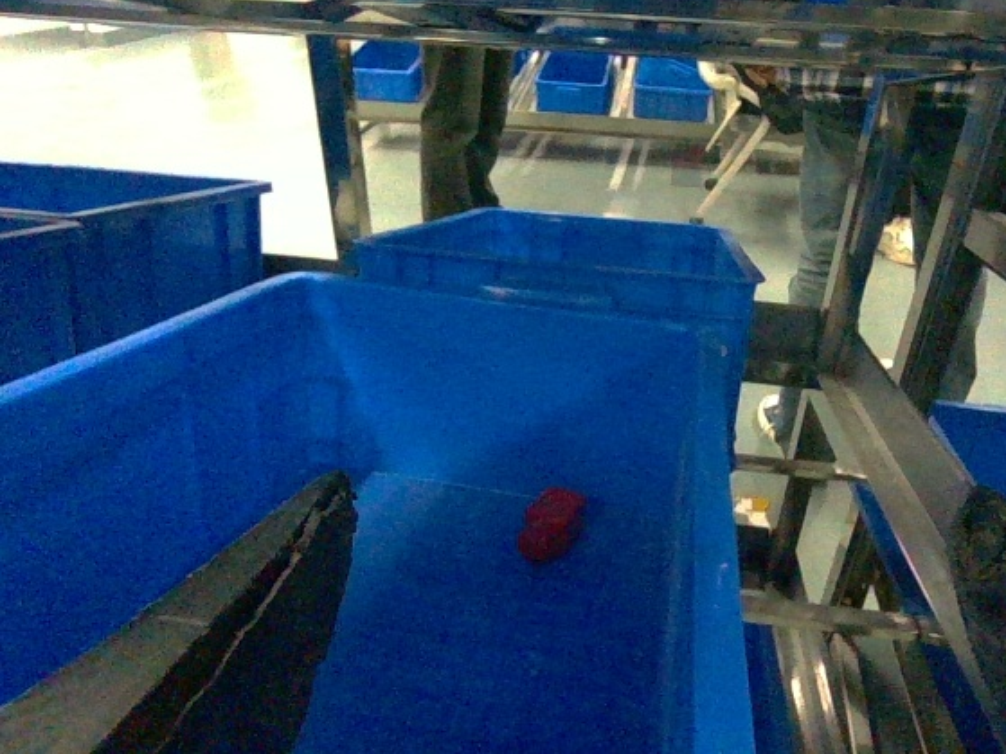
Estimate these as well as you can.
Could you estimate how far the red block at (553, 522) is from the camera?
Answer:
Depth: 19.5 inches.
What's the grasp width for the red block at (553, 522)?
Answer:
Somewhere near 1.7 inches.
